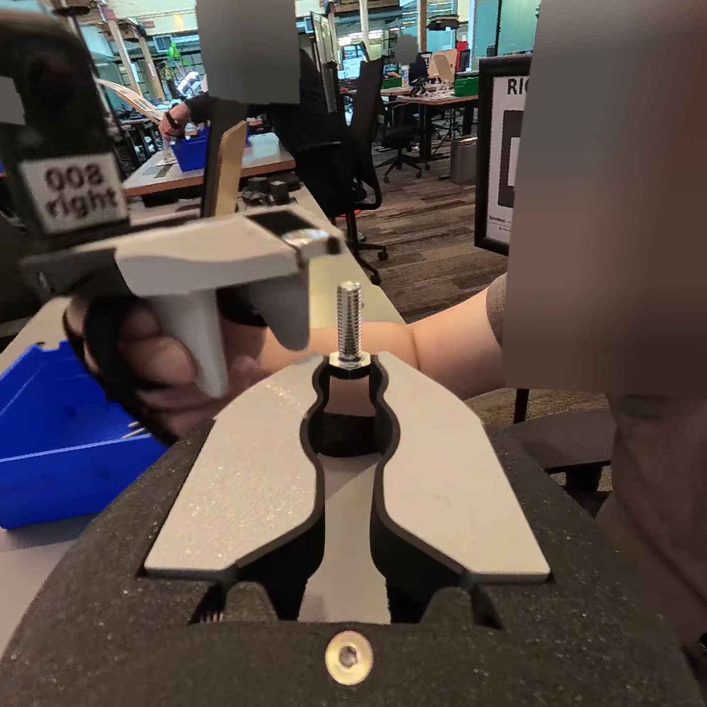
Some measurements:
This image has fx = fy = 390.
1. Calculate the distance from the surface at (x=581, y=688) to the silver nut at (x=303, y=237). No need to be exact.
About 110mm.
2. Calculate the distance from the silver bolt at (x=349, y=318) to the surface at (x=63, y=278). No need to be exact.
About 96mm.
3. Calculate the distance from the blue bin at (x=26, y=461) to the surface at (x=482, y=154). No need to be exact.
About 786mm.
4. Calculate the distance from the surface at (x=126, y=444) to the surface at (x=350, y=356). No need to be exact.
About 291mm.
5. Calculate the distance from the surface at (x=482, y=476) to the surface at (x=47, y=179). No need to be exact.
About 215mm.
